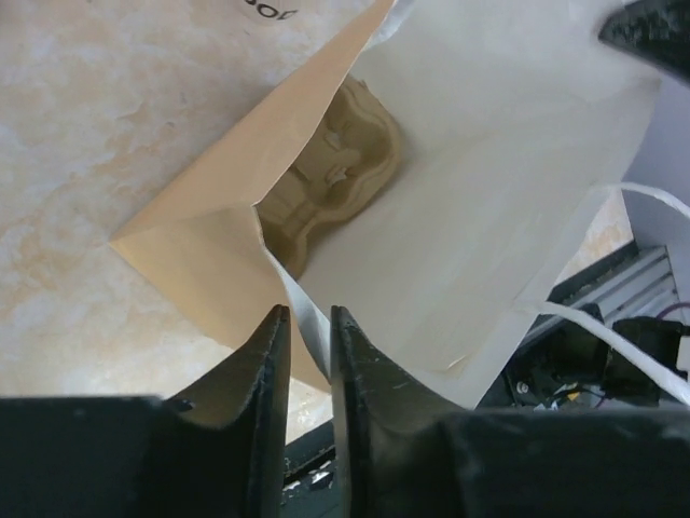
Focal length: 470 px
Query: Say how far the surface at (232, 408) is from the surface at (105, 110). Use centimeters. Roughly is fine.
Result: It's about 35 cm.
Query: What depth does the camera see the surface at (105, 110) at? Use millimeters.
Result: Close to 348 mm.
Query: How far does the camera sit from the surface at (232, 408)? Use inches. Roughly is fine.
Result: The surface at (232, 408) sits about 3 in away.
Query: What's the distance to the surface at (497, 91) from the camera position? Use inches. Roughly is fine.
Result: I'd estimate 12 in.
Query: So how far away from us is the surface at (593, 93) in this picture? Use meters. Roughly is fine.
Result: I'd estimate 0.26 m.
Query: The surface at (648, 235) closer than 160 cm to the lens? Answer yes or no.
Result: yes
